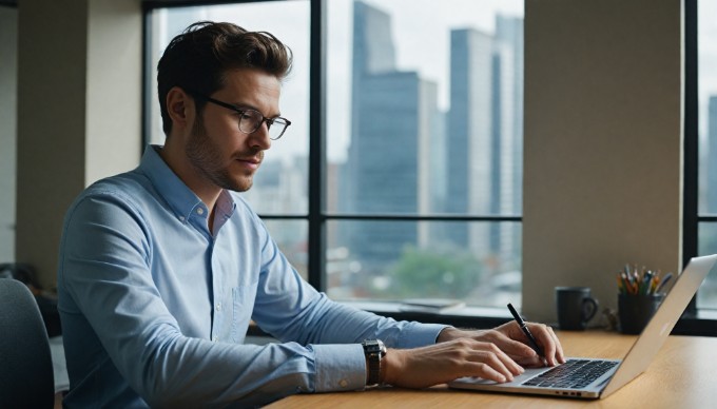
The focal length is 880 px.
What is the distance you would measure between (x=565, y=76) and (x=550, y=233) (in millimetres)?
562

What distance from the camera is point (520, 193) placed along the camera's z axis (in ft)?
11.6

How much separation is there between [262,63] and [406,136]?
6.70 feet

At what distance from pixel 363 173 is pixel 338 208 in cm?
23

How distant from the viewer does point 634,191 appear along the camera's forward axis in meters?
3.03

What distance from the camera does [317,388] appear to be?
1.54 metres

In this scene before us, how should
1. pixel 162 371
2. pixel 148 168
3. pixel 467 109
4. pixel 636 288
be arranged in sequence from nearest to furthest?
pixel 162 371
pixel 148 168
pixel 636 288
pixel 467 109

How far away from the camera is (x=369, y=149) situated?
13.0ft

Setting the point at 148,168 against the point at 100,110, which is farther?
the point at 100,110

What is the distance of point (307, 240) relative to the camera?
3771mm

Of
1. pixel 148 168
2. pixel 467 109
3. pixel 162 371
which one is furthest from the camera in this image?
pixel 467 109

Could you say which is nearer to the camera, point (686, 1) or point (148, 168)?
point (148, 168)

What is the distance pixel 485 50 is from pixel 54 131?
190 cm

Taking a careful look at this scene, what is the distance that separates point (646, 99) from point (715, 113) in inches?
11.6

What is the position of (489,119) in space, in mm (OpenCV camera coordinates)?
(553, -358, 3703)

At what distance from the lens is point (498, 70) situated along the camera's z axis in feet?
12.2

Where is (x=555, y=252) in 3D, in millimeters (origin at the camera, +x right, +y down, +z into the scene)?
(704, 172, 3145)

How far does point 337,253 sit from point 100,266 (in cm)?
232

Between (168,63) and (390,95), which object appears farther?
(390,95)

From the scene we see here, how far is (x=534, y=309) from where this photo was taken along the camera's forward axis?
10.5 ft

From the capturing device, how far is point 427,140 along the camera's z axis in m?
3.86

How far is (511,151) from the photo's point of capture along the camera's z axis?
11.9 ft

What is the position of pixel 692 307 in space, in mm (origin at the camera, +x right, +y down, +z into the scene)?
(1171, 361, 3082)
